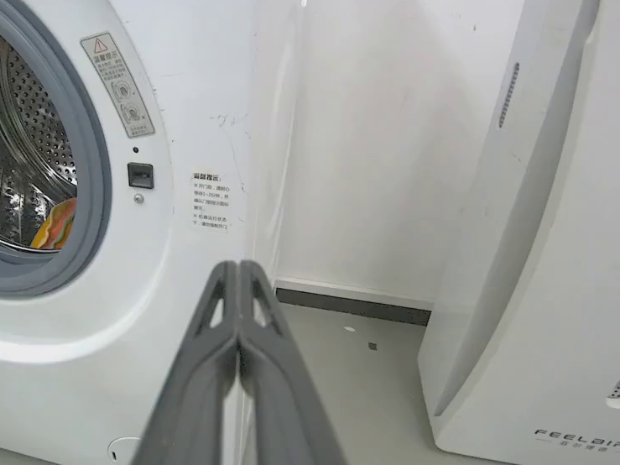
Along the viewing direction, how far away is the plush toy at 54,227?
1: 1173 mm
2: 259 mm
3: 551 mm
3

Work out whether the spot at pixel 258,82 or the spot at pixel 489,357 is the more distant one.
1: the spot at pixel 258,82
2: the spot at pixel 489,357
2

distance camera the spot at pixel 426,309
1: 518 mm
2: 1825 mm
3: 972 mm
3

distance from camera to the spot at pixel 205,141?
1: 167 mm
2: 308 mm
2

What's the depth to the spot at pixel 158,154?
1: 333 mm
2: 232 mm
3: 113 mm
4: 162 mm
1

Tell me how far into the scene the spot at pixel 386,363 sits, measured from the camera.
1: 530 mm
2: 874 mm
2

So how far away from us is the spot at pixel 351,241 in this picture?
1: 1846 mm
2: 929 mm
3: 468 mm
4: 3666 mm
2

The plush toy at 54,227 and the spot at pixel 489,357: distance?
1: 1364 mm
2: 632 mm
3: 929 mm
2

